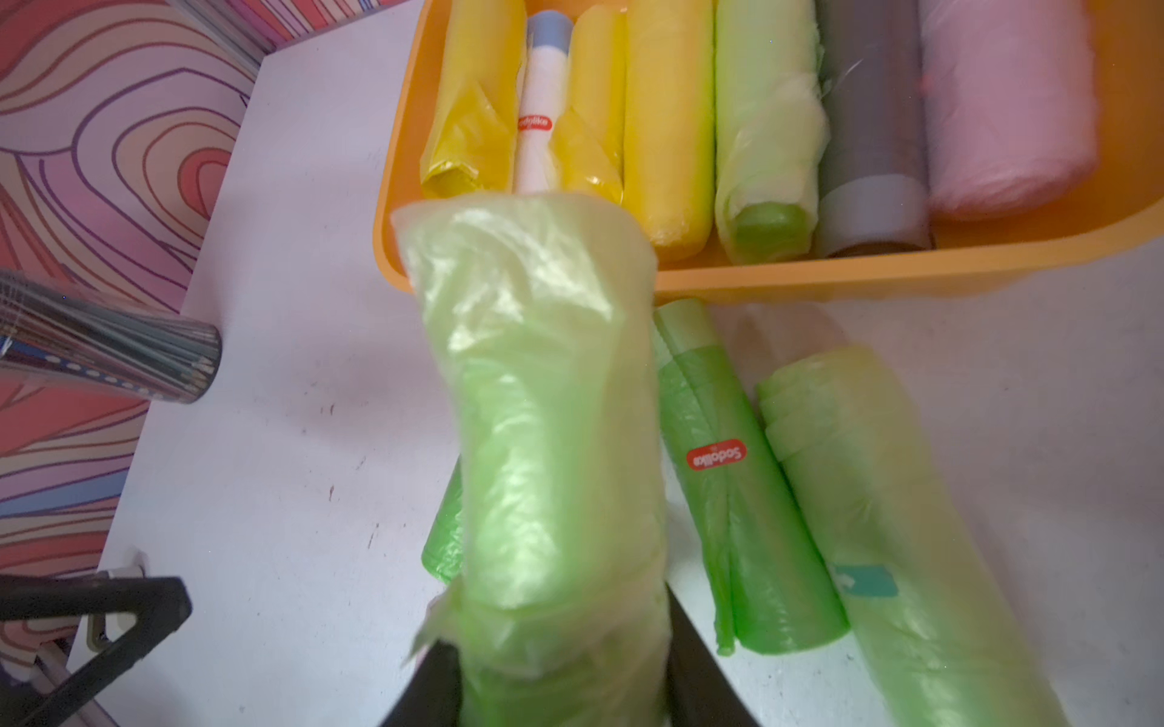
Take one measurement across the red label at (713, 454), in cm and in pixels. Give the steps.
Actual span ≈ 2.6 cm
Edges: (687, 461), (745, 448)
Span in the image = √((745 - 687)² + (461 - 448)²) = 59 px
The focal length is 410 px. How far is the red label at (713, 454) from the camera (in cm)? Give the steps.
Distance from the camera = focal length · actual span / span in the image = 410 · 2.6 / 59 = 18.1 cm
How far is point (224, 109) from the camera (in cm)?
55.7
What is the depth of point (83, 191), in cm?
45.0
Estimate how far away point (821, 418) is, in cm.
16.4
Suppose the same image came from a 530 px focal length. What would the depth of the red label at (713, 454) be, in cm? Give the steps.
Distance from the camera = focal length · actual span / span in the image = 530 · 2.6 / 59 = 23.4 cm
